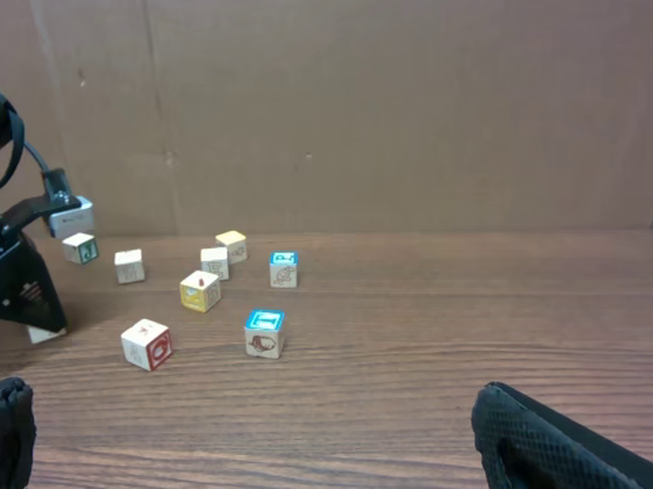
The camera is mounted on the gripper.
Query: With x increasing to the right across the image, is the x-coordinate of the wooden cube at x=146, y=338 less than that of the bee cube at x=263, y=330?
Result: yes
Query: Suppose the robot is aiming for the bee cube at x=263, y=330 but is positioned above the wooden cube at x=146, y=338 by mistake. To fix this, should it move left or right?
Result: right
